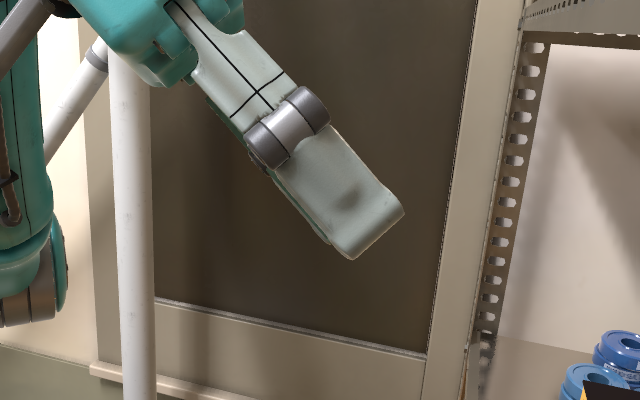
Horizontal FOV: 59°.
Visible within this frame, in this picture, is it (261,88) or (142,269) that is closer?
(261,88)

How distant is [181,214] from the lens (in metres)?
1.041

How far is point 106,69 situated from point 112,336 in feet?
1.886

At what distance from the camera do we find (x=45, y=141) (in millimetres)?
881

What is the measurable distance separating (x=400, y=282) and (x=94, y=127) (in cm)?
60.7

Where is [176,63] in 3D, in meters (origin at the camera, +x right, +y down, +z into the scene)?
(-0.052, -0.050, 0.207)

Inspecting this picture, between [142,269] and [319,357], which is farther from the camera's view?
[319,357]

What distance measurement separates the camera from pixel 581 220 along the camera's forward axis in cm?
84.3

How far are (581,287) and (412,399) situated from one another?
345mm

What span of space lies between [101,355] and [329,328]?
49.7 cm

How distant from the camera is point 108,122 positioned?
1007 millimetres

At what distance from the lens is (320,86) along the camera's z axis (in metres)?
0.901

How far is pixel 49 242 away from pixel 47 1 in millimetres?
312

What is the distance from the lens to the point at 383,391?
100.7 centimetres

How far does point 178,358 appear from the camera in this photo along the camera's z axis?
3.666 feet

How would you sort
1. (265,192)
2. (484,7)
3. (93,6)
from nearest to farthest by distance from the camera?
(93,6)
(484,7)
(265,192)

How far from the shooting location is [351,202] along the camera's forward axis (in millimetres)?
186

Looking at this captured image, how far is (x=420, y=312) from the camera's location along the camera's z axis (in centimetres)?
96.2

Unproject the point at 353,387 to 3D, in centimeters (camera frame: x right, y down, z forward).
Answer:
(6.0, 33.8, 102.2)

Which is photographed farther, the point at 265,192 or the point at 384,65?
the point at 265,192

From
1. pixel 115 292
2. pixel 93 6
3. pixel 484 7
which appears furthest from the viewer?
pixel 115 292

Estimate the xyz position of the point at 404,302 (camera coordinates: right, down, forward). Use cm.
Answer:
(14.4, 17.5, 96.5)

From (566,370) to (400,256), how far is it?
0.298 meters
